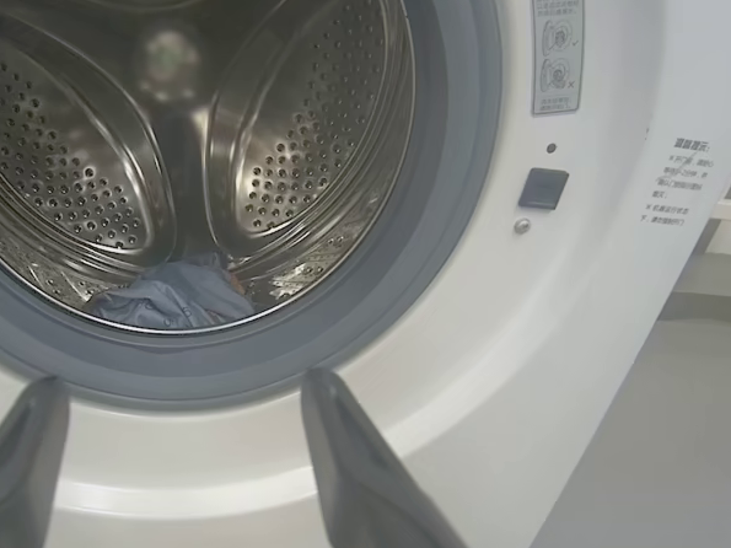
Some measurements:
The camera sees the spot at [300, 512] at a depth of 41 cm.
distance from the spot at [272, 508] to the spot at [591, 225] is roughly 26 cm
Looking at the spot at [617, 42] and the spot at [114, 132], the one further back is the spot at [114, 132].
